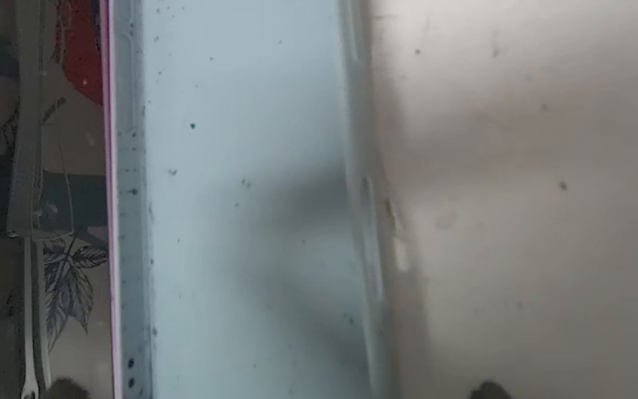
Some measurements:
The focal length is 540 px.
1. Tell me the distance from the viewpoint to the empty case at 246,162. (Unit: cm)
13.3 cm
2. Tell me the distance from the viewpoint to the surface at 323,290. (Unit: cm)
12.4 cm
3. Tell me the distance from the viewpoint to the surface at 222,214. (Unit: cm)
13.8 cm
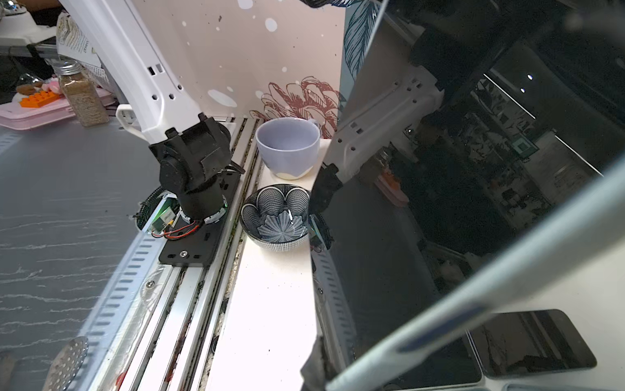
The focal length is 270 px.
4. Tell me the distance from the viewpoint to the surface at 266,267. (Unit: cm)
40.8 cm
5. Tell me the distance from the viewpoint to the surface at 19,45. (Unit: cm)
96.4 cm
6. Tell me the distance from the viewpoint to the case at 535,343. (Unit: cm)
31.1 cm
